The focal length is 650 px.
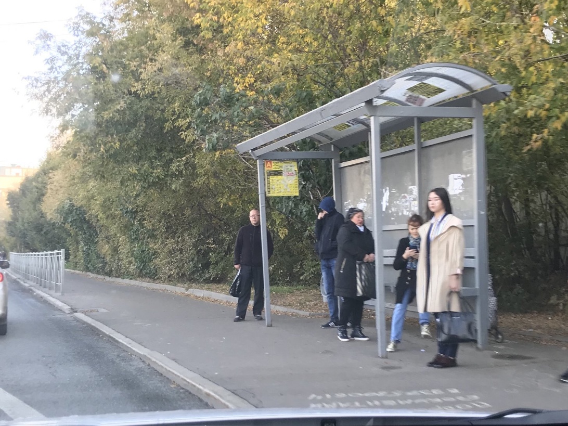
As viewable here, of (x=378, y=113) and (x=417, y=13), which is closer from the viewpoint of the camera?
(x=378, y=113)

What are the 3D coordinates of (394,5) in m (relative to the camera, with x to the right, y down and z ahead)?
(1.80, -3.39, 10.62)

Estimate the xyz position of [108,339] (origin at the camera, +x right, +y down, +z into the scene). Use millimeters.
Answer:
(-2592, 1881, 9729)

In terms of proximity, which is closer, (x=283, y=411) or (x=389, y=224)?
(x=283, y=411)

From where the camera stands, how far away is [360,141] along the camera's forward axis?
32.8ft

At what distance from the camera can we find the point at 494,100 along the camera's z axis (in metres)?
7.29

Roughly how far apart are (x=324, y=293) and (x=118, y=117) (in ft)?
29.9

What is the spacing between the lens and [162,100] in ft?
53.7

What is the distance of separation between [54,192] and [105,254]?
10039 millimetres

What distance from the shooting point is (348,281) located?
7.82 metres

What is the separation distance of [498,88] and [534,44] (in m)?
0.67

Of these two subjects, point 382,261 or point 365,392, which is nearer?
point 365,392

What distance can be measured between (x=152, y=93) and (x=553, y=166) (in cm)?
1047

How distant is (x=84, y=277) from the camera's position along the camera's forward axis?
29.9 m

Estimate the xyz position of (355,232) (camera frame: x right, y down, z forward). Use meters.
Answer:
(0.87, 0.23, 7.93)

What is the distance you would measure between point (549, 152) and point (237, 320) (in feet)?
17.8

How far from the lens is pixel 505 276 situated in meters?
10.2

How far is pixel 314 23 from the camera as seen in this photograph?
446 inches

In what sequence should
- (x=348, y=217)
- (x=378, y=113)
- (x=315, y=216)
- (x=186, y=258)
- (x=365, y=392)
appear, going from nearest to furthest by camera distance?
(x=365, y=392)
(x=378, y=113)
(x=348, y=217)
(x=315, y=216)
(x=186, y=258)

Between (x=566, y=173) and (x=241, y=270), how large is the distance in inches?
204

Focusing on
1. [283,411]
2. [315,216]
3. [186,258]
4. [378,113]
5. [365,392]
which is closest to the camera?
[283,411]

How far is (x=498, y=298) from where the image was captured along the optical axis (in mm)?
10195

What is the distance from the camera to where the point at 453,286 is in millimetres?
6205
